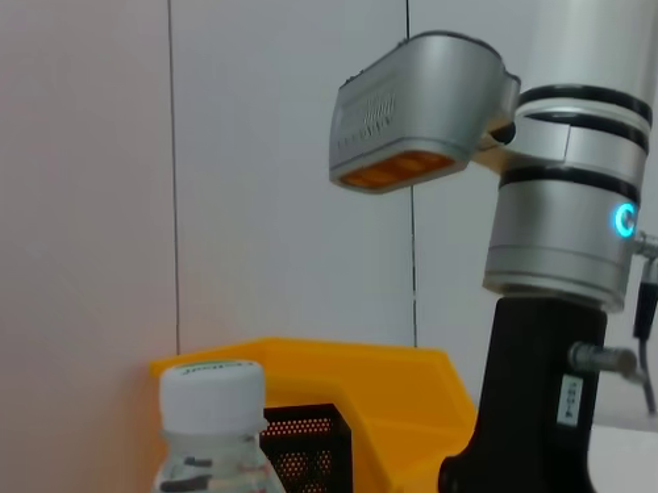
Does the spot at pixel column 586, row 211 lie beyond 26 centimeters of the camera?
yes
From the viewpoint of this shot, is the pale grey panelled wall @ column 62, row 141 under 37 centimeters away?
no
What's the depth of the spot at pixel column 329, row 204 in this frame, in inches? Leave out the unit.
34.1
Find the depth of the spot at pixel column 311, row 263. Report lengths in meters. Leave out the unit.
0.836
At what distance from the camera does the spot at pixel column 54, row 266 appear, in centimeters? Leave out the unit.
57.8
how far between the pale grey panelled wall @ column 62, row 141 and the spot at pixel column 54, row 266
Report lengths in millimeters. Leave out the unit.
90
